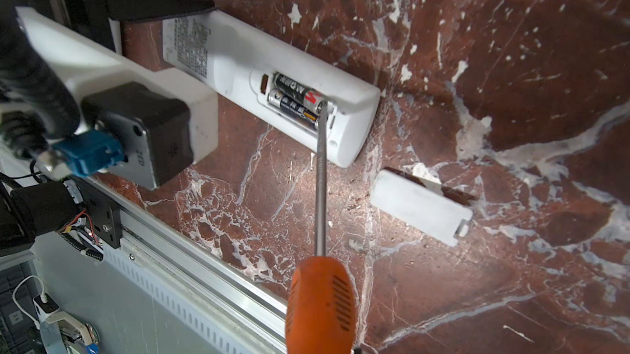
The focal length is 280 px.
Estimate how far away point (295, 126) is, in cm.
18.6
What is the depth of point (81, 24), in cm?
13.9
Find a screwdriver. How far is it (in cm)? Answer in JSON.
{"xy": [319, 307], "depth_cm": 8.3}
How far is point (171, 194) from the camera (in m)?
0.312
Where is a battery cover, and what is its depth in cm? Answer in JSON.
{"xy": [421, 208], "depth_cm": 17.4}
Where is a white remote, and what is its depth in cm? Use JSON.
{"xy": [234, 60], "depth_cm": 19.3}
